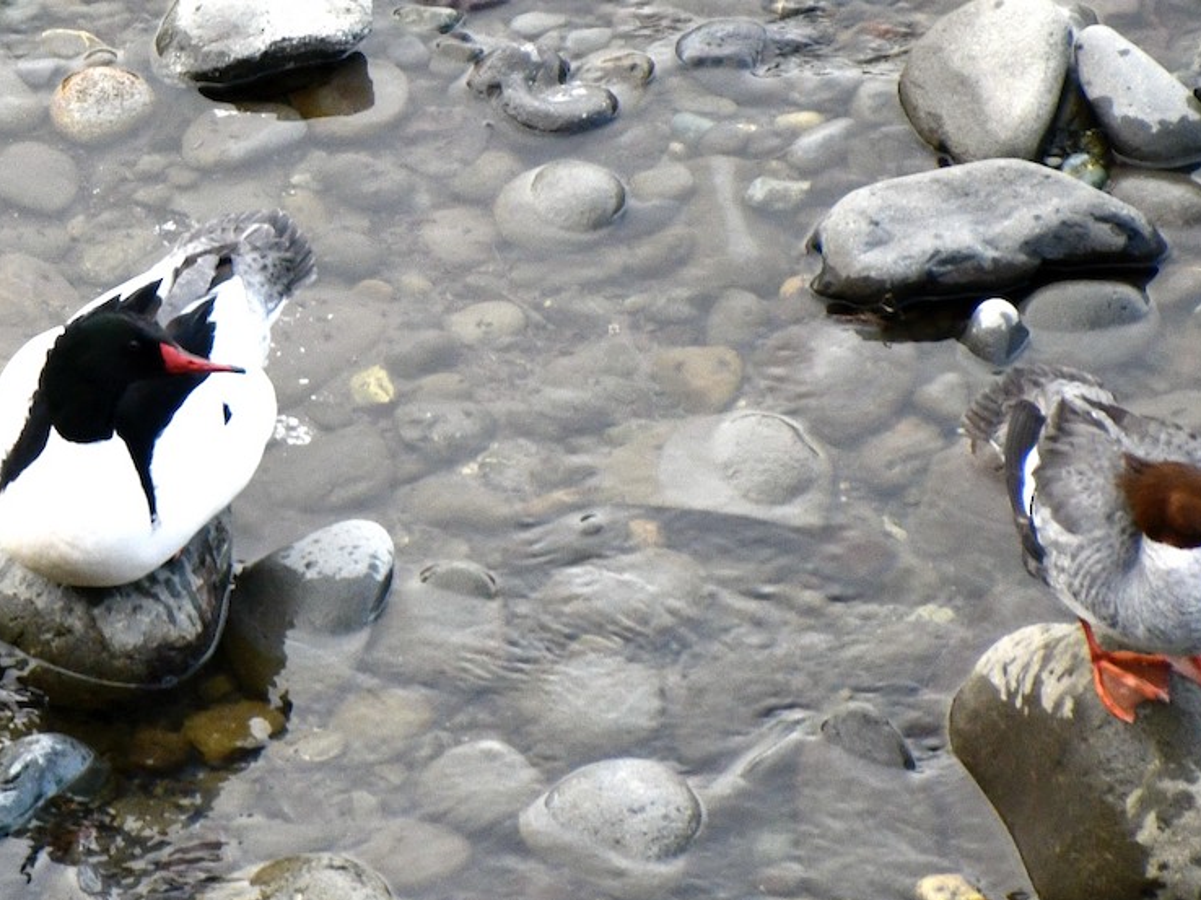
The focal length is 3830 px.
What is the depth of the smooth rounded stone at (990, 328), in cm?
1432.0
